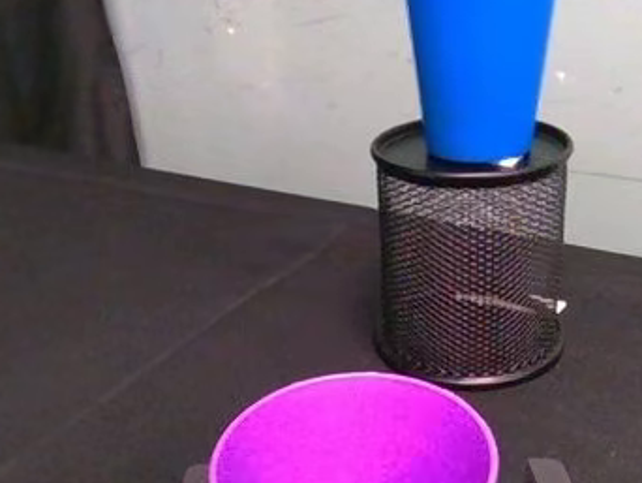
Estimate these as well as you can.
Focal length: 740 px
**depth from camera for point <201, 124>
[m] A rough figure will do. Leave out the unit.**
1.00

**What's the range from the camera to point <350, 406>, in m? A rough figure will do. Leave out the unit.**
0.19

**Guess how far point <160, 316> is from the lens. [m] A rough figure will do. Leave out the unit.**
0.40

